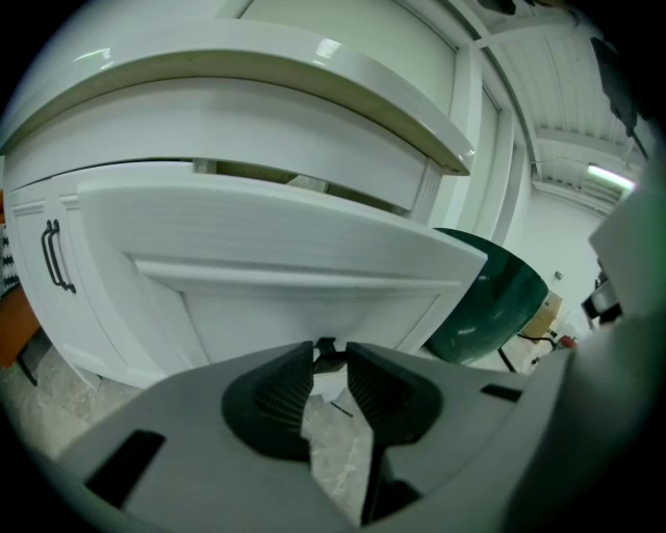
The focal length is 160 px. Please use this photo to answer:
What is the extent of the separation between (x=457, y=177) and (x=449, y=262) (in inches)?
47.38

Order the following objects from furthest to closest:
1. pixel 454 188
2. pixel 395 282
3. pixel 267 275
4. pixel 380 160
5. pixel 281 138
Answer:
pixel 454 188 → pixel 380 160 → pixel 281 138 → pixel 395 282 → pixel 267 275

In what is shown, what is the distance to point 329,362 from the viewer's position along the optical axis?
0.11m

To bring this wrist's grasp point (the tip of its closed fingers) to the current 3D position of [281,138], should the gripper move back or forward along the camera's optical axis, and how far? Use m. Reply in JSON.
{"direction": "forward", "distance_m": 0.021}

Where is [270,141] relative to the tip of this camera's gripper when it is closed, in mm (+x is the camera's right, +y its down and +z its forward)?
(-70, -181, 18)

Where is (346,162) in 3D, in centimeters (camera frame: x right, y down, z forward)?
(1.7, -12.1, 16.4)

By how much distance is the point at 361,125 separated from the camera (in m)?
0.15

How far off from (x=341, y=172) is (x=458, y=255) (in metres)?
0.15

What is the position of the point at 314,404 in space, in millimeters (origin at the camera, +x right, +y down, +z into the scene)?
(-56, 478, 442)

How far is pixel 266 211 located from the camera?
0.230 feet

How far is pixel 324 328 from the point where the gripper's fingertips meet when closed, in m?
0.02

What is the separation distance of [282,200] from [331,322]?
0.293 ft

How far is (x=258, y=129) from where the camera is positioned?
0.12m

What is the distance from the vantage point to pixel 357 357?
0.291 ft

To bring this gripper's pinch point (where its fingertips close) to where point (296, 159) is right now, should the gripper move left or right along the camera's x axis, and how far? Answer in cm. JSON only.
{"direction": "left", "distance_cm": 4.5}

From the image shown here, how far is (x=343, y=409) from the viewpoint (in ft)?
1.46

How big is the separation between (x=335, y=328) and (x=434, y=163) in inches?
10.98

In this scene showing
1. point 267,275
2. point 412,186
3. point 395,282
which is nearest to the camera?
point 267,275

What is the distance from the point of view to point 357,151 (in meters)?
0.16

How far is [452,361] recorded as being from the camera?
0.71 m

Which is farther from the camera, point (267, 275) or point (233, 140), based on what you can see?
point (233, 140)

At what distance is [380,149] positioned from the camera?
6.59 inches

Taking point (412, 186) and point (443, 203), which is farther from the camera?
point (443, 203)

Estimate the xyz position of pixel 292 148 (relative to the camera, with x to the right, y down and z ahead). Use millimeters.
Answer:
(-40, -124, 139)

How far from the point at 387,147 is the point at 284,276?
0.673ft

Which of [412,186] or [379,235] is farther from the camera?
[412,186]

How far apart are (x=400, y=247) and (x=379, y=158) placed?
5.76 inches
